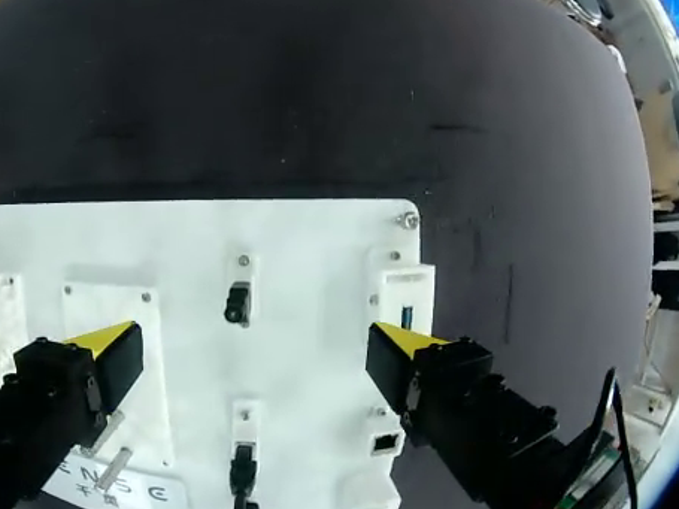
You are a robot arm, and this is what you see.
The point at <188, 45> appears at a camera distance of 14.1 cm.
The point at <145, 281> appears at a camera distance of 13.8 cm.
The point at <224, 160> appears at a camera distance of 15.1 cm.
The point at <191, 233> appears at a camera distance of 14.3 cm.
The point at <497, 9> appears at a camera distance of 19.3 cm.
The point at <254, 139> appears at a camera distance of 15.4 cm.
